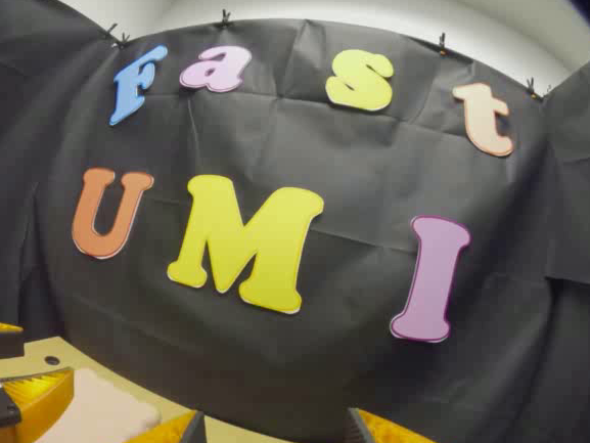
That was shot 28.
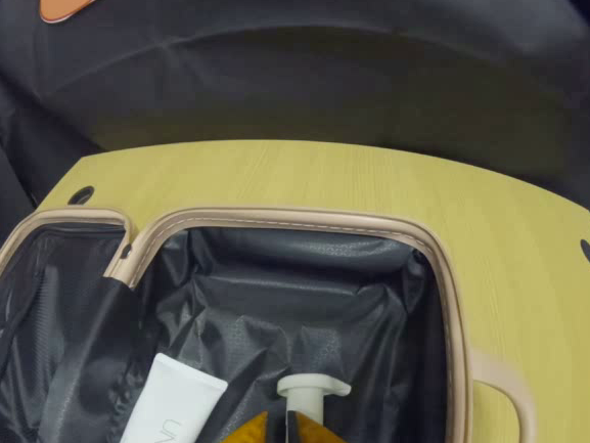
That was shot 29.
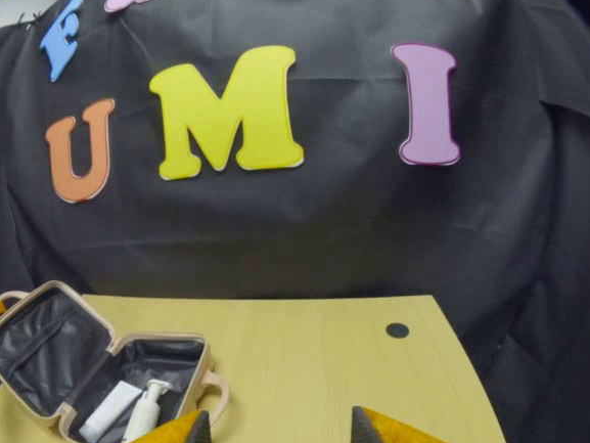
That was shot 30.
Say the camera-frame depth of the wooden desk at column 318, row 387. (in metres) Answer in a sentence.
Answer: The depth is 0.523 m.
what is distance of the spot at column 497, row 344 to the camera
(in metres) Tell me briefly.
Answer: 0.886 m, roughly.
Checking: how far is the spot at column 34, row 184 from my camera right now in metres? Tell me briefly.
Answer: Maybe 0.808 m.
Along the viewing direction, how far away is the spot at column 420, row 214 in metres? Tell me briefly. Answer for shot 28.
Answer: Approximately 0.762 m.
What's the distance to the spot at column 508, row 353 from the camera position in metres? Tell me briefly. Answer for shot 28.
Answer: About 0.661 m.
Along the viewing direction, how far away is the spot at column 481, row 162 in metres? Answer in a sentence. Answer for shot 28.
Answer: I'd say 0.782 m.
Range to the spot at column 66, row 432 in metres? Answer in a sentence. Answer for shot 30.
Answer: The depth is 0.337 m.
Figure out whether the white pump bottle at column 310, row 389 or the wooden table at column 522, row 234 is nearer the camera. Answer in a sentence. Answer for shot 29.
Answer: It looks like the white pump bottle is nearer.
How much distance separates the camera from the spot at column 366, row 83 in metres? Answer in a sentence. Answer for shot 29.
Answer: I'd estimate 0.485 m.
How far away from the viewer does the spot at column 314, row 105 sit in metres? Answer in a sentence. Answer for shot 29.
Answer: I'd estimate 0.516 m.
